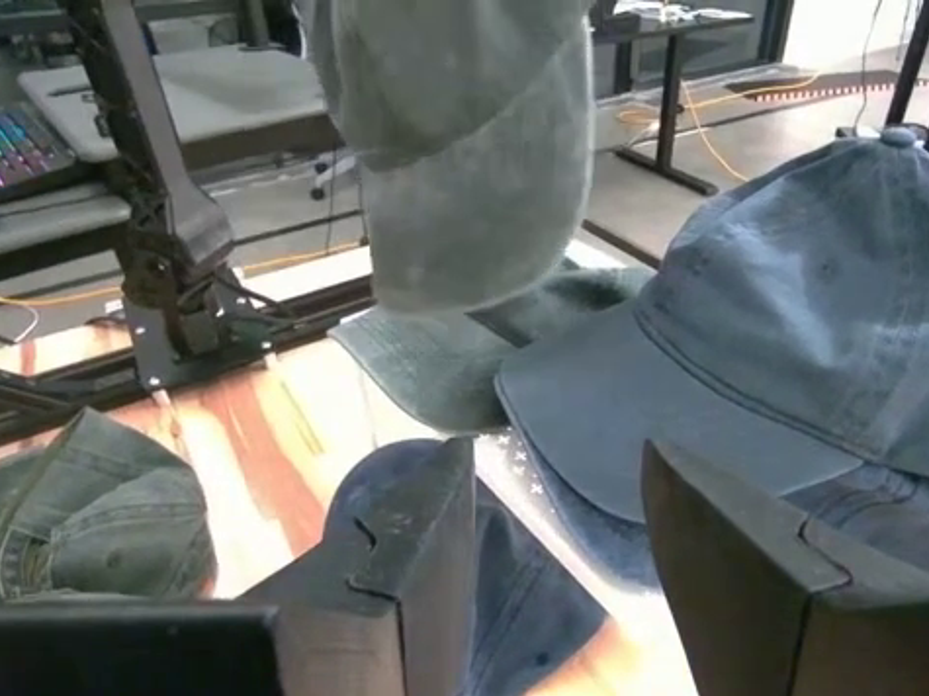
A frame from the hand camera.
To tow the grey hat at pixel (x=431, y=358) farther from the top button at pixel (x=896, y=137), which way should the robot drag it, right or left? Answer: left
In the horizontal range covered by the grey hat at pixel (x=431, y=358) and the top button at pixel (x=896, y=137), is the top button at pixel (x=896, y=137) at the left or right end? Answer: right
